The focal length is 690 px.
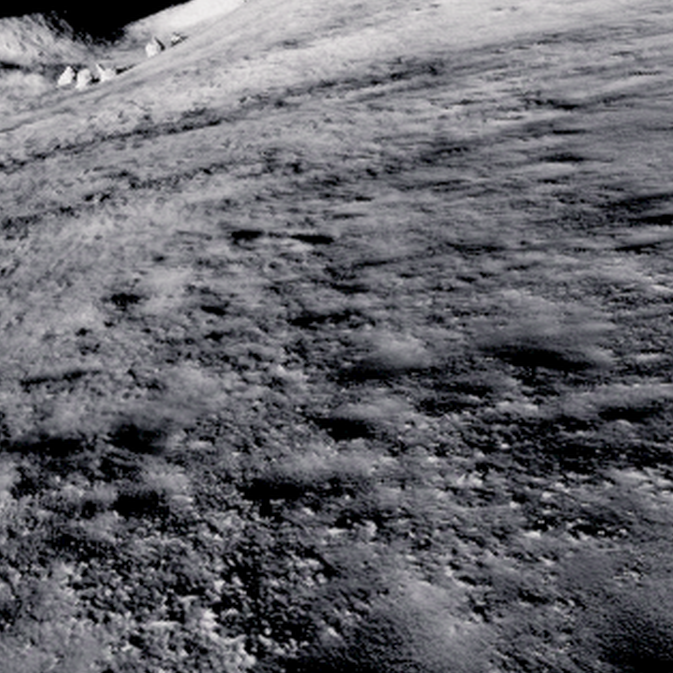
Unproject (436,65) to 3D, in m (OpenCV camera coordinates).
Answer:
(4.03, -11.05, 30.70)

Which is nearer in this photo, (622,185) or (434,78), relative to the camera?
(622,185)

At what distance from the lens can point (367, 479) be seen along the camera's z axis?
17.2ft

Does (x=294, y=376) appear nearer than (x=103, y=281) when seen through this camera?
Yes

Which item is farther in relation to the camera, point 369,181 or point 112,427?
point 369,181

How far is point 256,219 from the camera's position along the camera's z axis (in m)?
15.4

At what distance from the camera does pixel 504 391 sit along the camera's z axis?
6.11 metres

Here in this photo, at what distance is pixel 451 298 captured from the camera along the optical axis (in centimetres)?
869

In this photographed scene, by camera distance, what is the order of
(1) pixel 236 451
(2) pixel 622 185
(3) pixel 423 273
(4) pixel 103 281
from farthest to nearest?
(4) pixel 103 281 → (2) pixel 622 185 → (3) pixel 423 273 → (1) pixel 236 451

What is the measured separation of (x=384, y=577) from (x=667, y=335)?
382cm

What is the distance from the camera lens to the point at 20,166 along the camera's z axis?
3934 centimetres

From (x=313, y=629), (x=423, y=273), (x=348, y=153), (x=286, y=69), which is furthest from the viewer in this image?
(x=286, y=69)

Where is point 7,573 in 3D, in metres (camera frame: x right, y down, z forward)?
(-2.64, 1.90, 5.14)

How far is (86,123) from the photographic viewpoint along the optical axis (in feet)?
167

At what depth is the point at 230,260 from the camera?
13059mm

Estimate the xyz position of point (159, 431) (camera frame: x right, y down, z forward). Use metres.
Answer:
(-1.88, 1.03, 7.09)

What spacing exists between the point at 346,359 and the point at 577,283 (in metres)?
2.79

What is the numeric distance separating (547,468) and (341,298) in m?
5.28

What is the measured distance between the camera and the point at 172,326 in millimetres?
10461

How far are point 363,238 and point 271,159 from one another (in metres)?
10.2

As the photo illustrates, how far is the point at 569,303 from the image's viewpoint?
7.71 meters

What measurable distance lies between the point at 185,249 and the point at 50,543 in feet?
32.3

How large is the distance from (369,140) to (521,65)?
26.3ft
